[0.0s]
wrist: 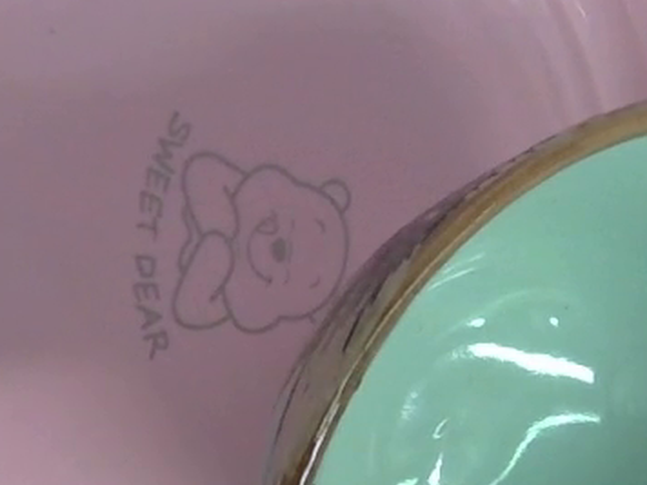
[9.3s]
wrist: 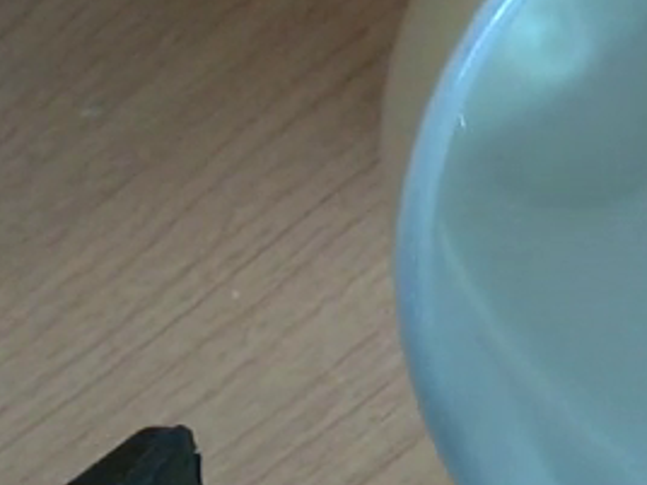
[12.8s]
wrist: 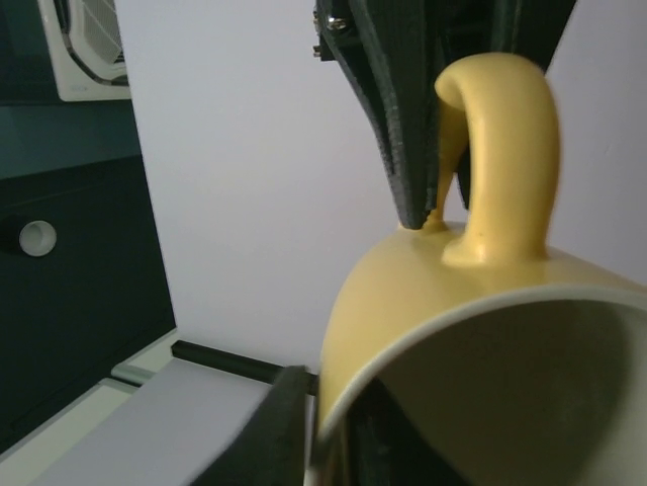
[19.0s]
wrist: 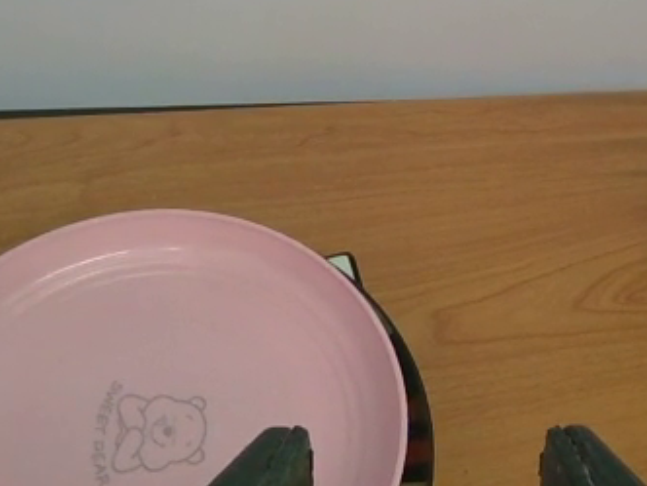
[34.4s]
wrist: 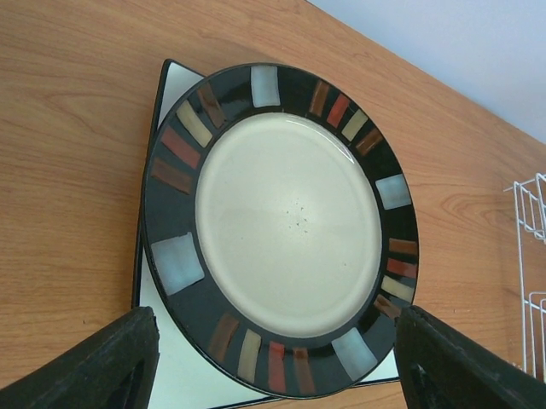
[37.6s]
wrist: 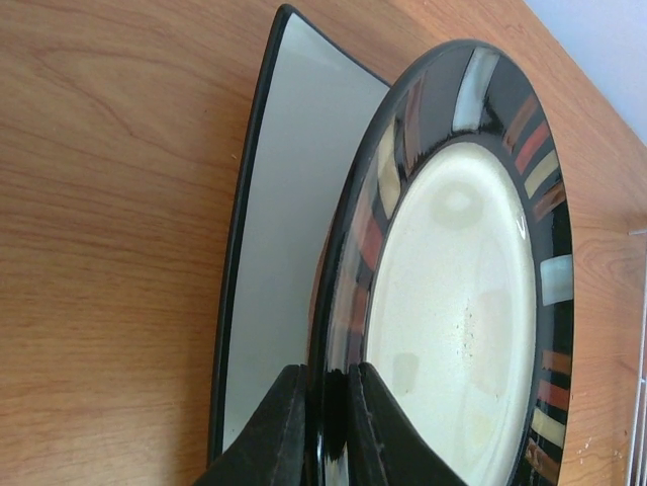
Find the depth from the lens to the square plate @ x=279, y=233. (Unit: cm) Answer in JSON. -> {"result_cm": 14.7}
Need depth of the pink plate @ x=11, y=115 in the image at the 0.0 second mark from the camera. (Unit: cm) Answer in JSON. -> {"result_cm": 11.8}
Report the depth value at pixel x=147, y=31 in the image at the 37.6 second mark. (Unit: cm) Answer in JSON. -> {"result_cm": 13.2}
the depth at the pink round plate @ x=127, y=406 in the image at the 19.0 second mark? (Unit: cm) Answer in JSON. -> {"result_cm": 33.8}
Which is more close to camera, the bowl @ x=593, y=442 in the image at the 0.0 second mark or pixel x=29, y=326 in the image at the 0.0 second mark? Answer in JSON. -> {"result": "pixel x=29, y=326 in the image at the 0.0 second mark"}
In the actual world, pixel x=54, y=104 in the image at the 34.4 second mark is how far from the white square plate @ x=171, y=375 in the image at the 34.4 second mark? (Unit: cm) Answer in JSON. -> {"result_cm": 17.3}
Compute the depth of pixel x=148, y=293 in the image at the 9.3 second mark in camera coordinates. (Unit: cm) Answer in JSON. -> {"result_cm": 19.1}
